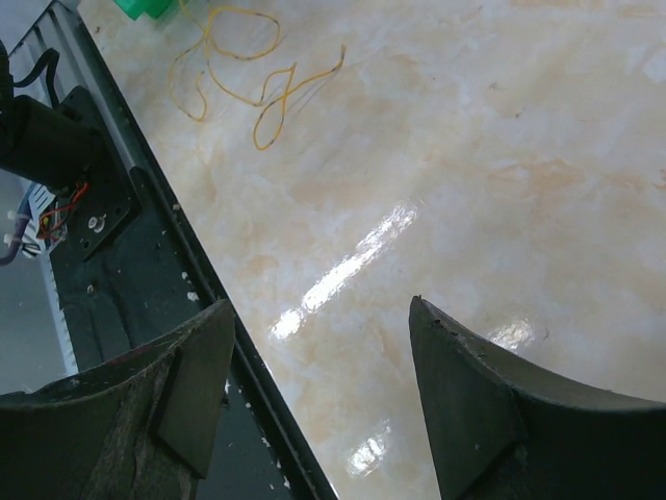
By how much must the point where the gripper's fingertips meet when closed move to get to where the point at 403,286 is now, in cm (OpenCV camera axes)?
(4.0, -0.3, 6.1)

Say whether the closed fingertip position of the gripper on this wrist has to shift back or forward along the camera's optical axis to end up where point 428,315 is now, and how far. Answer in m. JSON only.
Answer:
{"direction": "back", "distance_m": 0.024}

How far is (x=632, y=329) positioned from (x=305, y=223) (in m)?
0.170

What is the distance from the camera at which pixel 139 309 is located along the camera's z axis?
28.9 centimetres

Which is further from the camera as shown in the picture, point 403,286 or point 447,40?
point 447,40

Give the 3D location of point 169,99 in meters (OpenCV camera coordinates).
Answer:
(-0.141, -0.133, 0.350)

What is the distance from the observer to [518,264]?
18.8 centimetres

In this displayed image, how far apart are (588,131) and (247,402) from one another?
225 mm

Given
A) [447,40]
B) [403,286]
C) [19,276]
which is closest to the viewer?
[403,286]

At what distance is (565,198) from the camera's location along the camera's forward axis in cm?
18.7

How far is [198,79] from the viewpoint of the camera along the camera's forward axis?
33.8 cm

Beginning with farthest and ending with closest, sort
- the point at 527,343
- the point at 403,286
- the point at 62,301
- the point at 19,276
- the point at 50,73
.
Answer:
1. the point at 50,73
2. the point at 19,276
3. the point at 62,301
4. the point at 403,286
5. the point at 527,343

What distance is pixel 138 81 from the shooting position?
0.379 m

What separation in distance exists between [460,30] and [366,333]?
0.182 m

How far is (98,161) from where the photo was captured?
0.352 metres

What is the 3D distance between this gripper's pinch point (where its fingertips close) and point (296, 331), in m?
0.088

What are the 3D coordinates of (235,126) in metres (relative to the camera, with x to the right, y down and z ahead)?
(-0.072, -0.094, 0.302)

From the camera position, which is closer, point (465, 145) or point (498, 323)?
point (498, 323)

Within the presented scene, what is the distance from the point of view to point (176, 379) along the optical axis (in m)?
0.089

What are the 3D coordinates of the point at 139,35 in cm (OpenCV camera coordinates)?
(-19.2, -21.6, 40.1)

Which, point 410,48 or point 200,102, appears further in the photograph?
point 200,102

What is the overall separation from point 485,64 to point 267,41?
0.560 ft

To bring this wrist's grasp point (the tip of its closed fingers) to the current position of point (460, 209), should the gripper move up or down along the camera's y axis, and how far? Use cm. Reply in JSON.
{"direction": "up", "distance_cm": 4.2}

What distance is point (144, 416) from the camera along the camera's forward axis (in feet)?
0.241

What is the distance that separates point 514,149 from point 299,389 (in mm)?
168

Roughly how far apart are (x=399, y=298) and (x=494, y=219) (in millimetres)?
61

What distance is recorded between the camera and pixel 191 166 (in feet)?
1.023
